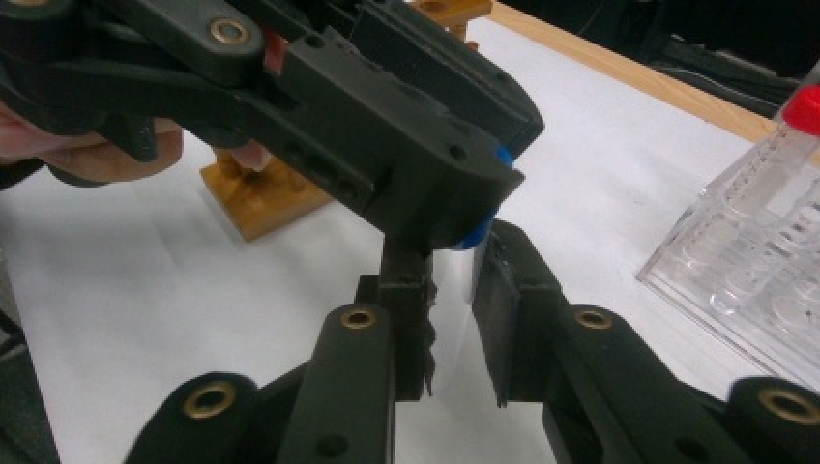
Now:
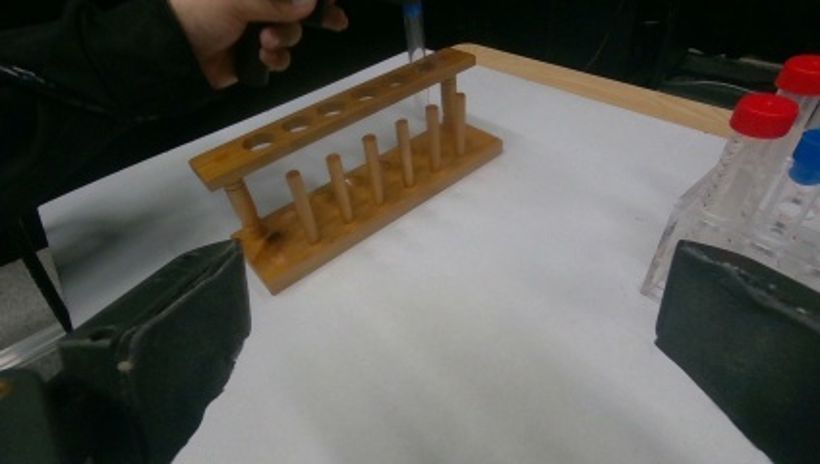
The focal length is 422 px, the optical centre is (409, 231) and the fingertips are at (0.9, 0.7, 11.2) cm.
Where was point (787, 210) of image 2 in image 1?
[807, 214]
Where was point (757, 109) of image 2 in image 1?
[817, 102]
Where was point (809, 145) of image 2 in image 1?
out of view
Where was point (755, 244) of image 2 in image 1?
[773, 244]
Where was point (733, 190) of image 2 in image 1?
[762, 187]
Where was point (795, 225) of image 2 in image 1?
[815, 230]
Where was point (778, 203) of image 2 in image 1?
[801, 207]
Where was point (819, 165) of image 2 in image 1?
out of view
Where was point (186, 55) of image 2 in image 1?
out of view
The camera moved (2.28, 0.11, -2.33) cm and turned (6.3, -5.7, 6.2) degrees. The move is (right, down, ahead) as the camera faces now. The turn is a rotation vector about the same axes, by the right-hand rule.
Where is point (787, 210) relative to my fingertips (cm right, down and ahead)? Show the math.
Match in image 1: (807, 214)
Lens distortion: small
With the camera's turn undone = (807, 214) rotated by (-6.3, 5.7, -6.2) degrees = (891, 211)
Shift in x = 891 - 787 = 104 px
Pixels from centre = 891 - 409 = 482 px
Depth = (focal length * move right - pixels from centre * move ahead) / shift = (422 * 2.28 - 482 * (-2.33)) / 104 = (962.16 - (-1123.06)) / 104 = 2085.22 / 104 = 20.1 cm
Right of the camera ≈ 18.2 cm
Down from the camera ≈ -1.0 cm
Offset = (right, down, depth) - fingertips = (18.2, -1.0, 20.1) - (0.9, 0.7, 11.2) = (17.3, -1.7, 8.9) cm
Between the fingers? no
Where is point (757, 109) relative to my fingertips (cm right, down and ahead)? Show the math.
Match in image 1: (817, 102)
Lens distortion: small
With the camera's turn undone = (817, 102) rotated by (-6.3, 5.7, -6.2) degrees = (874, 92)
Shift in x = 874 - 757 = 117 px
Pixels from centre = 874 - 409 = 465 px
Depth = (focal length * move right - pixels from centre * move ahead) / shift = (422 * 2.28 - 465 * (-2.33)) / 117 = (962.16 - (-1083.45)) / 117 = 2045.61 / 117 = 17.5 cm
Right of the camera ≈ 14.6 cm
Down from the camera ≈ -5.1 cm
Offset = (right, down, depth) - fingertips = (14.6, -5.1, 17.5) - (0.9, 0.7, 11.2) = (13.7, -5.8, 6.3) cm
Between the fingers? no
